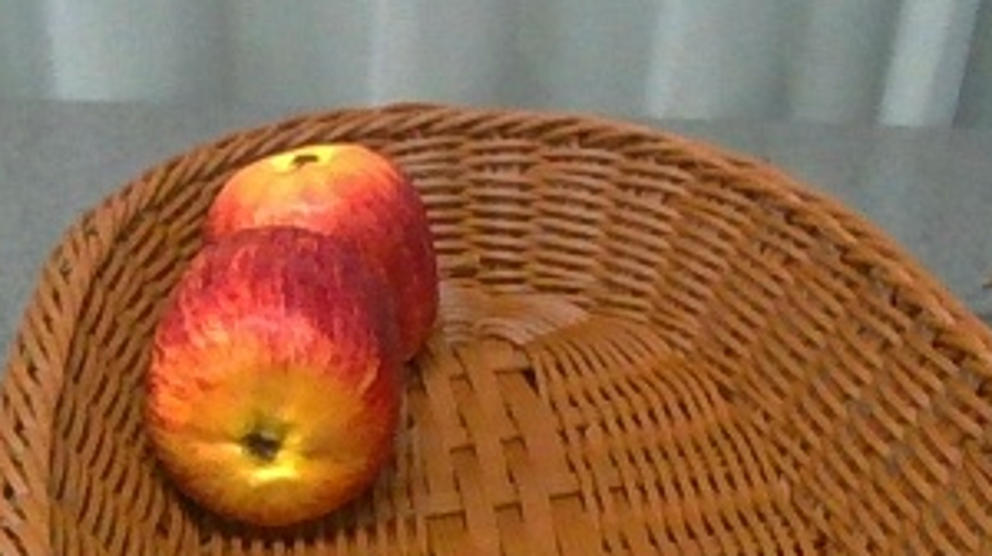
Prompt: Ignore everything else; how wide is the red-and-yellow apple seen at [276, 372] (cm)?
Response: roughly 6 cm

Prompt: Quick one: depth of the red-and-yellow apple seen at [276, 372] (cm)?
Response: That's 31 cm.

